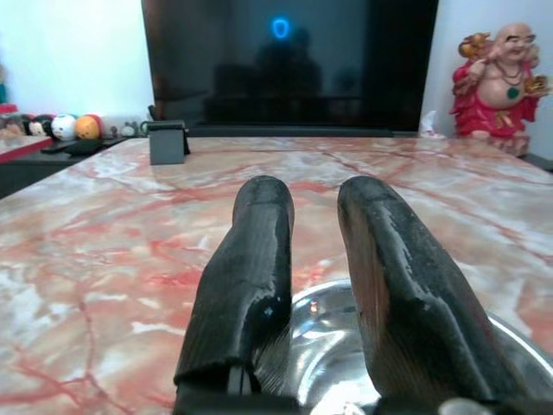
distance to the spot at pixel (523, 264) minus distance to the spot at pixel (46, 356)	10 cm
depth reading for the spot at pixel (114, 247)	37 cm
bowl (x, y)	(328, 363)
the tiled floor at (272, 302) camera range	not in the image
